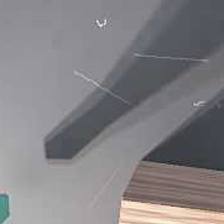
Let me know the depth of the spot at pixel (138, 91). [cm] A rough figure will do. 16
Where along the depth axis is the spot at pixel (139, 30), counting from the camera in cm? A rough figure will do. 15
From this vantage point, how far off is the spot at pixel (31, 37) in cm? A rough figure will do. 16
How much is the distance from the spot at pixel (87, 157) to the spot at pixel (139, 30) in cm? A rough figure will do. 5
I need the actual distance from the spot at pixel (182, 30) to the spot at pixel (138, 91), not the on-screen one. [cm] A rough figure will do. 3
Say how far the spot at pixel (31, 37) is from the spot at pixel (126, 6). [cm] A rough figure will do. 4
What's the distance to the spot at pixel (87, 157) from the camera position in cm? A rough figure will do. 16
